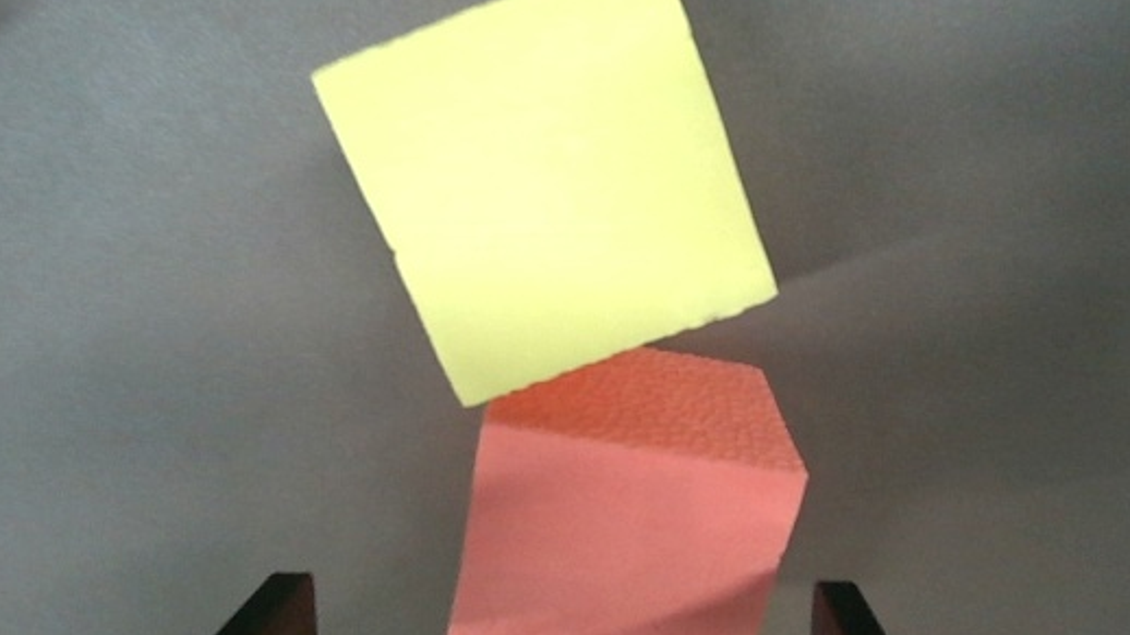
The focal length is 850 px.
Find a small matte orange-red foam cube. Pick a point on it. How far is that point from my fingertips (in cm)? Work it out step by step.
Where the fingertips would meet: pixel (564, 623), depth ≈ 16.4 cm
Small matte orange-red foam cube: pixel (624, 559), depth ≈ 15.4 cm
Ahead = object depth − fingertip depth = 15.4 − 16.4 = -1.0 cm
Right of the fingertips ≈ 1.2 cm
Down from the fingertips ≈ -1.6 cm
Total distance = √(ahead² + right² + down²) = √((-1.0)² + 1.2² + (-1.6)²) = 2.2 cm
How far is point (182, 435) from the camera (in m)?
0.214
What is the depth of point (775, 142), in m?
0.193
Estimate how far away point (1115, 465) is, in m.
0.211
